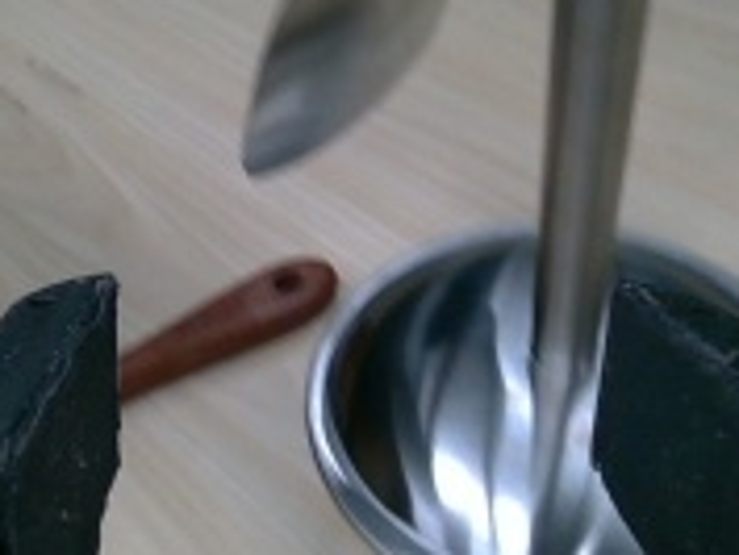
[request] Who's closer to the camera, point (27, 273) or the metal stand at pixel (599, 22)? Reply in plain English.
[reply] Between point (27, 273) and the metal stand at pixel (599, 22), the one closer to the camera is the metal stand at pixel (599, 22).
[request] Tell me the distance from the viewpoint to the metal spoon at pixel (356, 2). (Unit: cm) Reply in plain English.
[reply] The depth of the metal spoon at pixel (356, 2) is 20.4 centimeters.
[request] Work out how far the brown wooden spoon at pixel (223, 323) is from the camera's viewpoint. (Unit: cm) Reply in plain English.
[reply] The brown wooden spoon at pixel (223, 323) appears at a camera distance of 28.6 centimeters.
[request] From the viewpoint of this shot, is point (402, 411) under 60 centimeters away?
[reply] Yes
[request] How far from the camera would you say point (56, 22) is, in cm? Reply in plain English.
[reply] The camera sees point (56, 22) at a depth of 46.5 centimeters.
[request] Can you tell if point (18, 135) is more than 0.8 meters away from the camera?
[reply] No
